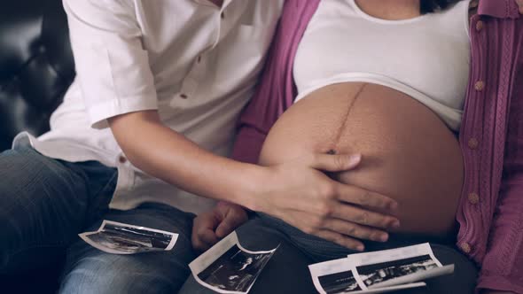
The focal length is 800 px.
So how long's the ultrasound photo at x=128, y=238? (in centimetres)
Around 11.0 centimetres.
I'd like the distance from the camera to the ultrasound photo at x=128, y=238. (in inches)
Around 36.3 inches.
